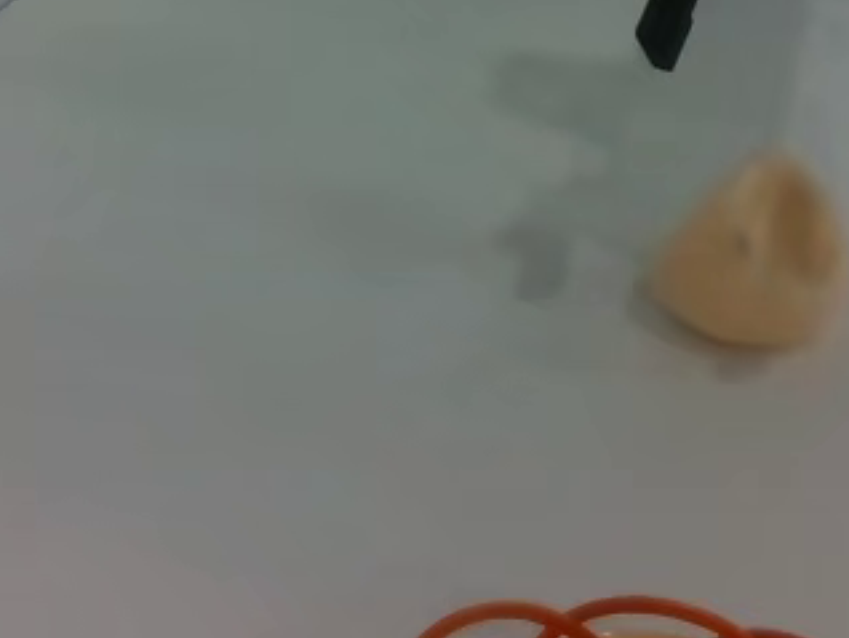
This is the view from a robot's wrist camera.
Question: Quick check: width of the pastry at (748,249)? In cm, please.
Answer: 5.1

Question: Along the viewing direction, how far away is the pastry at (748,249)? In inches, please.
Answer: 18.8

